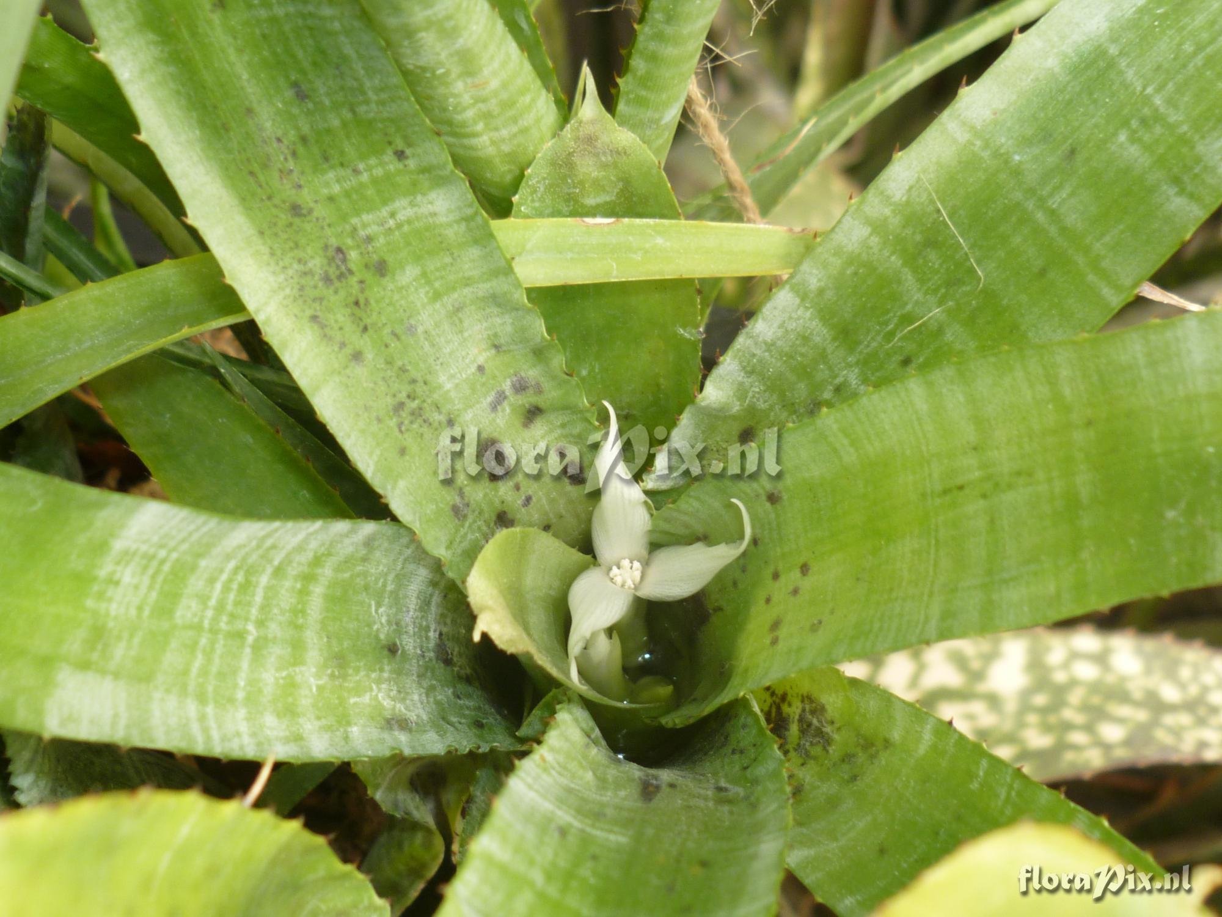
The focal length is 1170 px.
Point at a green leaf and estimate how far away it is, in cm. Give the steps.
Position in the image: (208, 290)
Endpoints: (0, 338), (806, 235)
Span in the image = √((806 - 0)² + (338 - 235)²) = 813 px
Physical span ≈ 14.0 cm
Distance = focal length · physical span / span in the image = 1170 · 14.0 / 813 = 20.1 cm
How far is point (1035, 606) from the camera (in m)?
0.165
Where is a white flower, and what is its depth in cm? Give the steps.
Position in the image: (629, 570)
Endpoints: (597, 687), (612, 408)
Span in the image = √((612 - 597)² + (687 - 408)²) = 279 px
Physical span ≈ 4.5 cm
Distance = focal length · physical span / span in the image = 1170 · 4.5 / 279 = 18.9 cm
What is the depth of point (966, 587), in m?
0.168
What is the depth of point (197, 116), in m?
0.175
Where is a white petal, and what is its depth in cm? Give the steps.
Position in the image: (618, 506)
Endpoints: (605, 401), (623, 559)
Span in the image = √((623 - 605)² + (559 - 401)²) = 159 px
Physical span ≈ 2.6 cm
Distance = focal length · physical span / span in the image = 1170 · 2.6 / 159 = 19.1 cm
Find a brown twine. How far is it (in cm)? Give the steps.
Position in the image: (721, 150)
Endpoints: (688, 83), (754, 221)
Span in the image = √((754 - 688)² + (221 - 83)²) = 153 px
Physical span ≈ 3.2 cm
Distance = focal length · physical span / span in the image = 1170 · 3.2 / 153 = 24.5 cm
